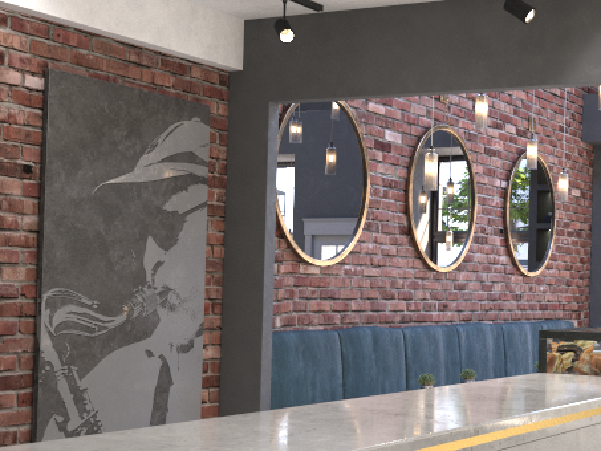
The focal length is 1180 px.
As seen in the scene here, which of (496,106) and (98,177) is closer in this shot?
(98,177)

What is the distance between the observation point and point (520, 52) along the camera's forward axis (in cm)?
611

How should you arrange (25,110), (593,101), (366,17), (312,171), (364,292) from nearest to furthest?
(25,110) < (366,17) < (312,171) < (364,292) < (593,101)

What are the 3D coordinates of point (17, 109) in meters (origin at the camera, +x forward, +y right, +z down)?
(5.84, -1.33, -0.55)

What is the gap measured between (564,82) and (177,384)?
2.71m

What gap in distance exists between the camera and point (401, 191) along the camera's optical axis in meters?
8.92

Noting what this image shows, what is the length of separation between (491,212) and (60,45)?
5.13 metres

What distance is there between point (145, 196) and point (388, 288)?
2.77 m

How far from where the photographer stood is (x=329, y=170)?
26.4ft

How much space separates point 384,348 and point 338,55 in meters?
2.46

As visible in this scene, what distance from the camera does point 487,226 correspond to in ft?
33.5

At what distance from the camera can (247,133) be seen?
708 centimetres

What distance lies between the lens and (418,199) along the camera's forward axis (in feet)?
29.8

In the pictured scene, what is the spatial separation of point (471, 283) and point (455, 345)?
2.71 ft

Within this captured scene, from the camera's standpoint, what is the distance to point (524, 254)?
1081 centimetres

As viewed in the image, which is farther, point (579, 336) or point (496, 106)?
point (496, 106)

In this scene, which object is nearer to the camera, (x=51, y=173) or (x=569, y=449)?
(x=569, y=449)

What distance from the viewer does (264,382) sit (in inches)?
274

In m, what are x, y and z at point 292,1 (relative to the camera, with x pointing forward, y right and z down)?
(6.62, -0.04, -1.24)

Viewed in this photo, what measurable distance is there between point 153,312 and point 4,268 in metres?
1.01

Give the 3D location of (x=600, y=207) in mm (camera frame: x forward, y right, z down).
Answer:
(12302, 3193, -196)

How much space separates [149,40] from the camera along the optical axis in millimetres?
6451

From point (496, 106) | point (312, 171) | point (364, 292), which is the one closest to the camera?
point (312, 171)
